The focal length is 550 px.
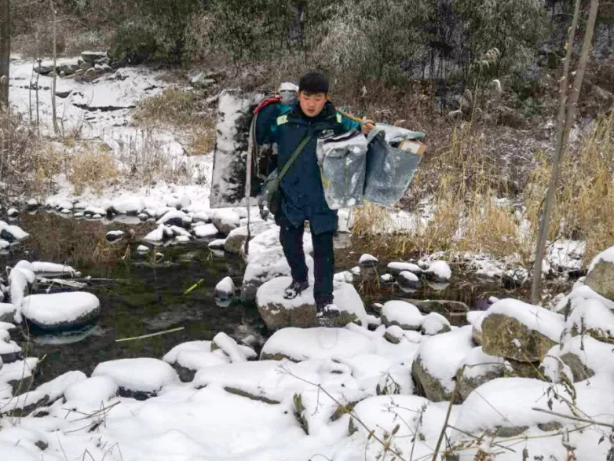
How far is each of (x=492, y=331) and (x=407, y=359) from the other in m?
0.87

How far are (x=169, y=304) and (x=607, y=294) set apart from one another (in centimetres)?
321

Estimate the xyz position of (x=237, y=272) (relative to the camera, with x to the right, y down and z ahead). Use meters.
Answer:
(-0.66, 0.40, 5.24)

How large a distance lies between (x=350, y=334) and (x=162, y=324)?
1.46 metres

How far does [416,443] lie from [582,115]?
996 centimetres

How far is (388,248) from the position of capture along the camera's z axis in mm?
5826

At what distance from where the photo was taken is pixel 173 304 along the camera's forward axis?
4482 millimetres

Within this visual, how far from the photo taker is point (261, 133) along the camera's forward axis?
3.50 meters

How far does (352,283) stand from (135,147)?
17.6 ft

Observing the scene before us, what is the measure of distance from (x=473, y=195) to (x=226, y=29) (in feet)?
31.3

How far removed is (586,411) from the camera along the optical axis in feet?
5.79

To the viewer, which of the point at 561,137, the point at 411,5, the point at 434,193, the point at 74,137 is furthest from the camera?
the point at 411,5

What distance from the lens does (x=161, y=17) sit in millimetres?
14014

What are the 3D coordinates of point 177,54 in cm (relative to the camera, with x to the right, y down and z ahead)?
(-351, -478, 1476)

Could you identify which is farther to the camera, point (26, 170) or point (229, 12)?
point (229, 12)

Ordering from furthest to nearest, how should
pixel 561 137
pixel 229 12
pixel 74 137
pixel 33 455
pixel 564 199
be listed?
pixel 229 12
pixel 74 137
pixel 564 199
pixel 561 137
pixel 33 455

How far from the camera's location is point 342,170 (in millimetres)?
3270

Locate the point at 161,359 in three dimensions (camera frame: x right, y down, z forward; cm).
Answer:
(-94, 82, 353)

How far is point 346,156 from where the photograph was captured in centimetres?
325

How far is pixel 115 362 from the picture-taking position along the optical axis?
3.18 metres

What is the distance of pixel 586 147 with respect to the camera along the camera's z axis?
17.7 feet

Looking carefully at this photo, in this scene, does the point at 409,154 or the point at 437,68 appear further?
the point at 437,68

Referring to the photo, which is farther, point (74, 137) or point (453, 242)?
point (74, 137)
